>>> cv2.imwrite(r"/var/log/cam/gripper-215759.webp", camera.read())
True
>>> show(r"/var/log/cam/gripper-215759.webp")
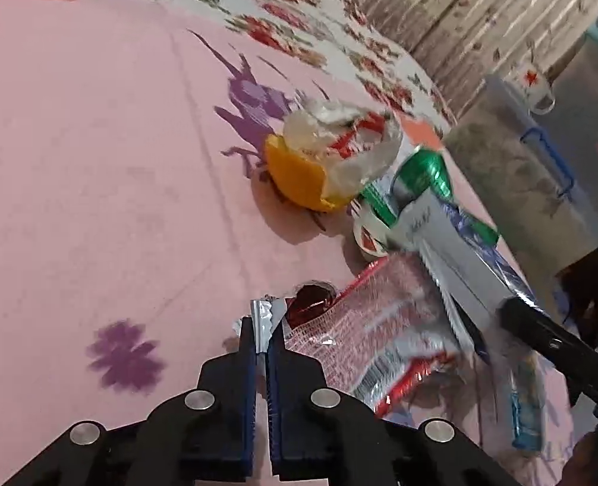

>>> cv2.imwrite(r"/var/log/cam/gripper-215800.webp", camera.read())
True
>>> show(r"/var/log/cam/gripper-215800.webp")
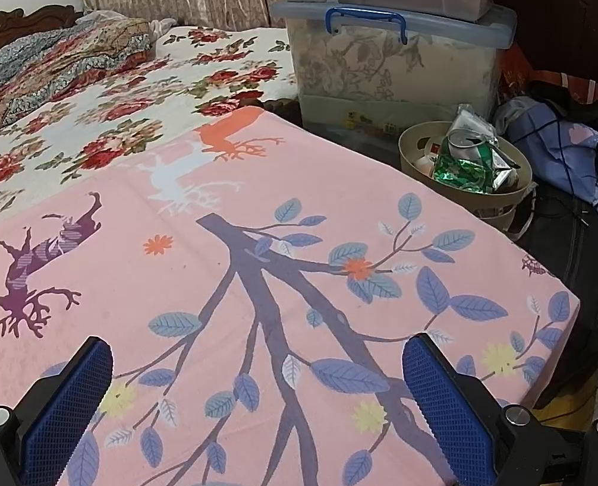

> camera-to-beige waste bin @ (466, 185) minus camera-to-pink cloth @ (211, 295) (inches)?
5.8 in
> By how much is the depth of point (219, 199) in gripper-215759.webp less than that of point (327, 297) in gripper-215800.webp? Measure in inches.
4.8 in
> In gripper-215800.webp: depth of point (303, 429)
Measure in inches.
8.8 in
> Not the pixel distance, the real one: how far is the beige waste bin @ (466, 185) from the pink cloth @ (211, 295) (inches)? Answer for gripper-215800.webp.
14.4 in
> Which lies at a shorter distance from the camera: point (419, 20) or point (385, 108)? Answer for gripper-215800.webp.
point (419, 20)
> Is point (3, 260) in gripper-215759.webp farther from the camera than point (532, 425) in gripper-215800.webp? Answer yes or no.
yes
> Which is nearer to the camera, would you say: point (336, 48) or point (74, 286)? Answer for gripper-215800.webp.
point (74, 286)
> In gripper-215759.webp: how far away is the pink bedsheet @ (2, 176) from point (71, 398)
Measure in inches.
3.8 in
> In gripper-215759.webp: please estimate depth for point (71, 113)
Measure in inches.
6.1 in
